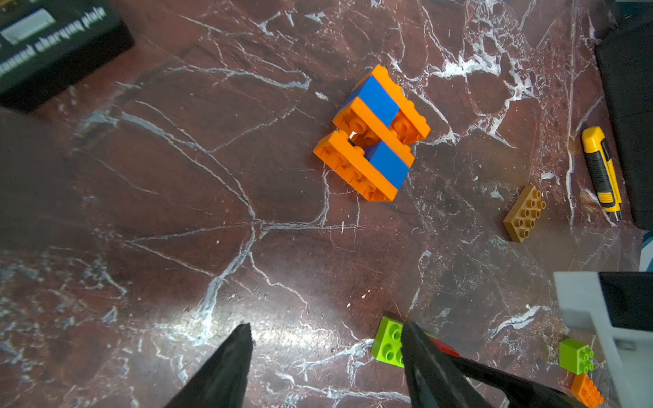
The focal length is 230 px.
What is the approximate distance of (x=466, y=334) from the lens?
247 millimetres

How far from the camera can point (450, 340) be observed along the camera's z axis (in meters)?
0.24

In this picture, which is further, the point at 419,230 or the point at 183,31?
the point at 419,230

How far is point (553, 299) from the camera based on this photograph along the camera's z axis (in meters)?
0.32

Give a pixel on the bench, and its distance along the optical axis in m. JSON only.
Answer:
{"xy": [176, 211], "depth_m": 0.142}

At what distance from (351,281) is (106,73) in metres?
0.20

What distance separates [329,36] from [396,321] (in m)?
0.23

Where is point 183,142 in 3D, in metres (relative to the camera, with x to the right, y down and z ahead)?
(-0.089, -0.036, 0.143)

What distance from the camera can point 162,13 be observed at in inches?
5.46

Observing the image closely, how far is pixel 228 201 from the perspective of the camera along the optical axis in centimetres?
15.3

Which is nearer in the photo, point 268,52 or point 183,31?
point 183,31

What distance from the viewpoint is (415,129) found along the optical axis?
0.588ft

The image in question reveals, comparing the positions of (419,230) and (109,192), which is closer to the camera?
(109,192)

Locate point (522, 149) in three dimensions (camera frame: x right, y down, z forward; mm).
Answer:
(249, -63, 286)

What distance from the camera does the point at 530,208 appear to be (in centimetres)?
27.7

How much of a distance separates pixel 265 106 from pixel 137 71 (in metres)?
0.07

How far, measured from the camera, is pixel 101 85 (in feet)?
0.42

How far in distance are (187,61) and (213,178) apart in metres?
0.07
